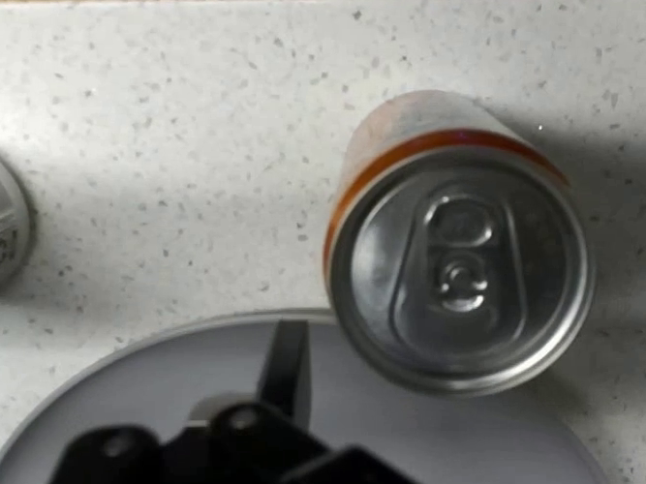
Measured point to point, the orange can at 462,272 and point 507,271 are 9 millimeters apart.
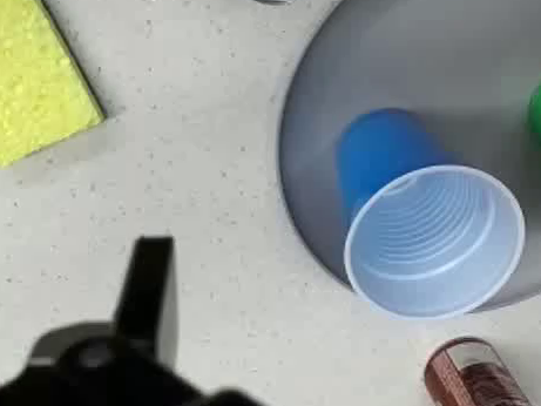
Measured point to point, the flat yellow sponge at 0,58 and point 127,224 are 134 millimeters apart.
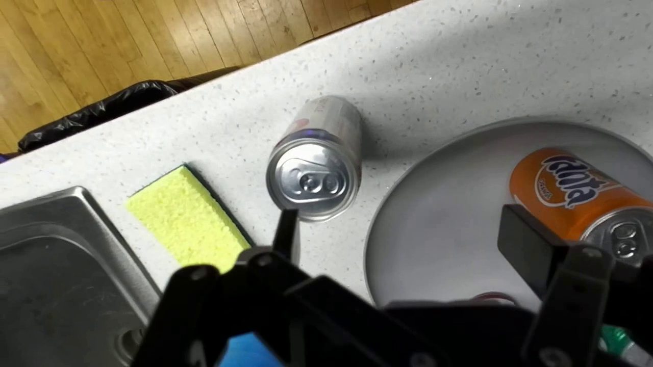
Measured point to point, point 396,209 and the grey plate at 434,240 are 49 millimeters apart.
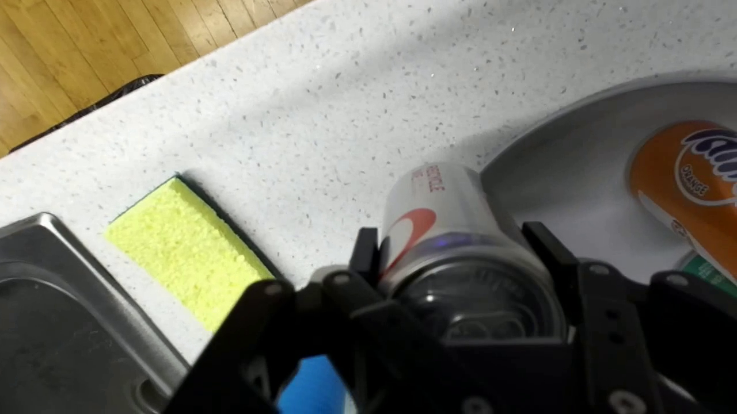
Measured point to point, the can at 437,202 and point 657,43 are 166 millimeters apart.
